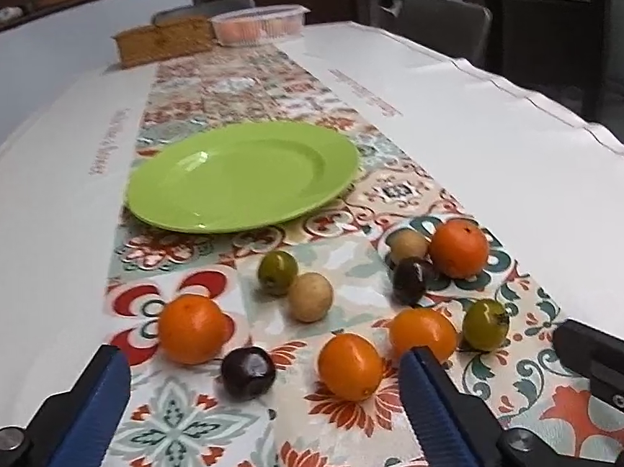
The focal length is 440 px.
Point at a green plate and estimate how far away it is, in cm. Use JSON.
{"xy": [242, 177], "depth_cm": 42.3}
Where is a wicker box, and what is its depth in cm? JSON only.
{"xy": [186, 37], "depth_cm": 106.5}
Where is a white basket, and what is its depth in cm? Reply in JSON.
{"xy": [262, 24], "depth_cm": 105.5}
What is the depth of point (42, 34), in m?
1.773
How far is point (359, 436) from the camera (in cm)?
19.4
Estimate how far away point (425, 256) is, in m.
0.276
